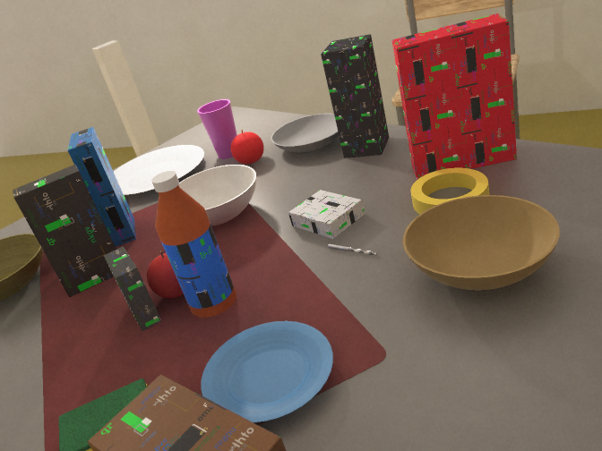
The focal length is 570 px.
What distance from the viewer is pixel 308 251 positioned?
0.813 m

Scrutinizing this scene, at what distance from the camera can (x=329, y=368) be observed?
0.589 m

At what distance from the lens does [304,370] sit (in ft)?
1.996

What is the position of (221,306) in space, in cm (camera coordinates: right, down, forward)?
(-10.3, 10.5, 73.4)

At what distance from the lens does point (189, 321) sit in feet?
2.419

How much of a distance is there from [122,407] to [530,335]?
42.7 cm

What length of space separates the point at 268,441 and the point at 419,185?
1.617 ft

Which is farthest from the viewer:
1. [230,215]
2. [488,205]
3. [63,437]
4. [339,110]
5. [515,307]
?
[339,110]

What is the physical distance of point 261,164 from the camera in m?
1.124

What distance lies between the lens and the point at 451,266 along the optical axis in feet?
2.307

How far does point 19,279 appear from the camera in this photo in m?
0.875

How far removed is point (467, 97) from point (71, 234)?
0.615 metres

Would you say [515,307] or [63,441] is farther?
[515,307]

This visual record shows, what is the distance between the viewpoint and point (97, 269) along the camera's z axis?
866 millimetres

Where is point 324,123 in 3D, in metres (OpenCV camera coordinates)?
(0.049, -0.212, 1.183)

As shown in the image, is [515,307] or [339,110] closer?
[515,307]

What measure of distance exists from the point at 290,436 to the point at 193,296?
24.5cm
